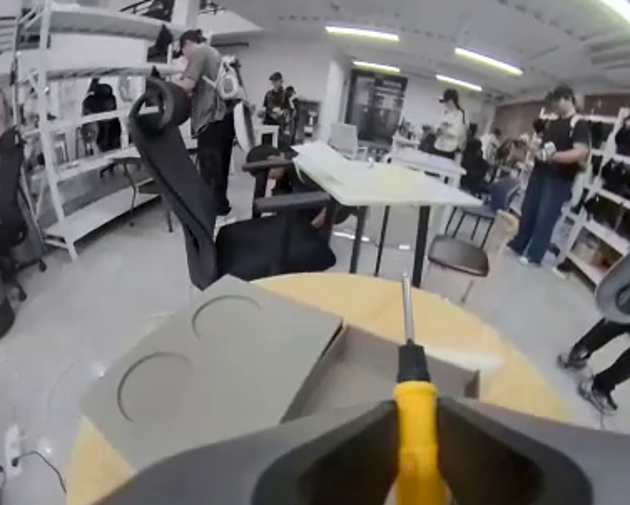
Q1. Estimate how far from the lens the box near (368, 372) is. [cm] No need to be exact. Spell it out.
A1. twenty-eight centimetres

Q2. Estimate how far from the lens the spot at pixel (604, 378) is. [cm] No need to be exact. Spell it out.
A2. sixty-eight centimetres

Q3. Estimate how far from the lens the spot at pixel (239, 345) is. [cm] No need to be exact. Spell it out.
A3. twenty-seven centimetres

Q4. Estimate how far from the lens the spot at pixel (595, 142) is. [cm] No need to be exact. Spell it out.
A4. one hundred sixty-nine centimetres

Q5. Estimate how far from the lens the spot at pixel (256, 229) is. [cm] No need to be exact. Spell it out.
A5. one hundred twenty-seven centimetres

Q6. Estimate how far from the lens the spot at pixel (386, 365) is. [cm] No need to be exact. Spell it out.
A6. twenty-eight centimetres

